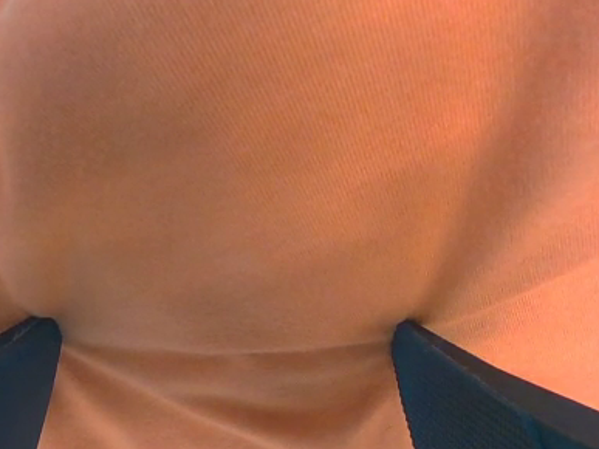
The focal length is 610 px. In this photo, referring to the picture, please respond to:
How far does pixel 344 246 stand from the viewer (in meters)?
0.12

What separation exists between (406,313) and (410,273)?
1.2 centimetres

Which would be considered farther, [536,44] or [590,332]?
[590,332]

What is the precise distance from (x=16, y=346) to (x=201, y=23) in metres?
0.07

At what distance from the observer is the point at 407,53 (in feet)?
0.35

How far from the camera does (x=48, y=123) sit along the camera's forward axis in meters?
0.10

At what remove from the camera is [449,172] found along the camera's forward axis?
12.0cm

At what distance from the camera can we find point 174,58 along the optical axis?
101 millimetres

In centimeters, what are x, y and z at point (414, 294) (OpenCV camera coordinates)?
(2.5, 1.5, 13.6)

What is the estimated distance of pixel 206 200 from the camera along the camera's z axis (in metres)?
0.12

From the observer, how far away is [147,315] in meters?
0.13

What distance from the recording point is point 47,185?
0.11 meters

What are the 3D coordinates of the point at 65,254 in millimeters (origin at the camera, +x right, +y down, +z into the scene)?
(-48, 6, 120)

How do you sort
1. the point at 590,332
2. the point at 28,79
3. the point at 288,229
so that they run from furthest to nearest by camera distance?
1. the point at 590,332
2. the point at 288,229
3. the point at 28,79

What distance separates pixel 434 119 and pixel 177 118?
0.05 metres

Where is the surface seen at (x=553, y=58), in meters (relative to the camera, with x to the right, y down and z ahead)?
(0.042, -0.028, 0.108)

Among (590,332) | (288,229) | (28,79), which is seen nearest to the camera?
(28,79)

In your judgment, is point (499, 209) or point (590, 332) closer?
point (499, 209)

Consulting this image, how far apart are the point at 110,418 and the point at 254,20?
0.346 feet

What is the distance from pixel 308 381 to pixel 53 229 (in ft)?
0.23

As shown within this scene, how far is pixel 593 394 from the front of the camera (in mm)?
162

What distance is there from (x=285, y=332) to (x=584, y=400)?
3.29 inches

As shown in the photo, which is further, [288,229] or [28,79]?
[288,229]
